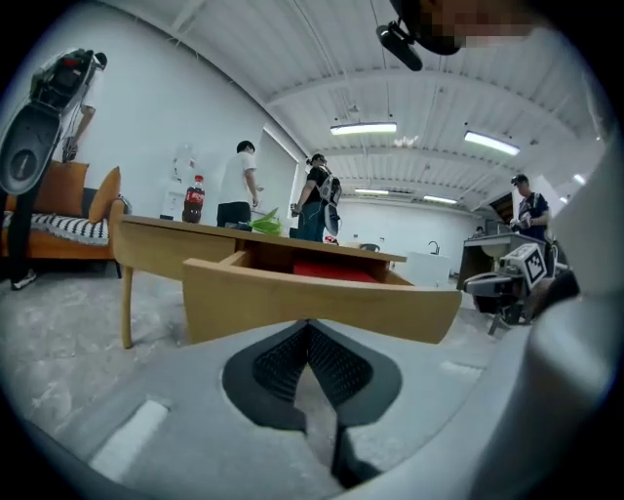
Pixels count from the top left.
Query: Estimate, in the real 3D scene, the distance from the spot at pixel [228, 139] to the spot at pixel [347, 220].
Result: 16.1 ft
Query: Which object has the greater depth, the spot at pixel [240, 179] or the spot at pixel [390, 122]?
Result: The spot at pixel [390, 122]
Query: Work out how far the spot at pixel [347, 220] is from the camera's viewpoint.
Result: 19.0 ft
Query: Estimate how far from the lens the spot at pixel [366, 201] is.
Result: 17.8 ft
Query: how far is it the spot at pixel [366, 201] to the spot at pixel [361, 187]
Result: 2.4 ft
